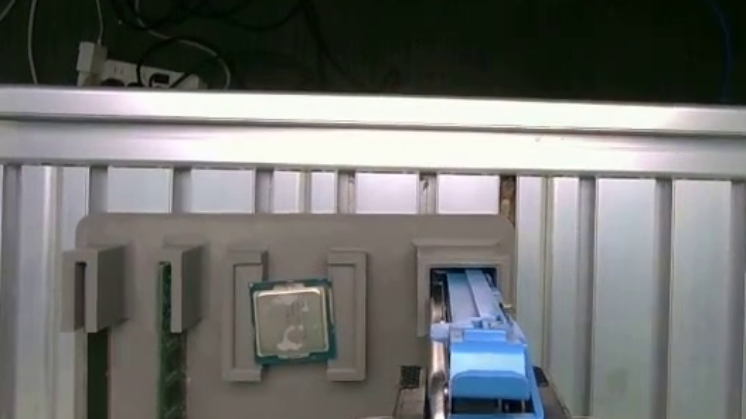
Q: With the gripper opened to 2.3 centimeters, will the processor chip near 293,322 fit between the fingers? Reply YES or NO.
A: NO
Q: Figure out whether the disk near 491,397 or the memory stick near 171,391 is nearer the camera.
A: From the camera's viewpoint, the closer of the memory stick near 171,391 and the disk near 491,397 is the disk.
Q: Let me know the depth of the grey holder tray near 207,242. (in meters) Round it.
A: The depth of the grey holder tray near 207,242 is 0.26 meters.
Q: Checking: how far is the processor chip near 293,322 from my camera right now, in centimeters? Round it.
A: Relative to the camera, the processor chip near 293,322 sits at a depth of 25 centimeters.
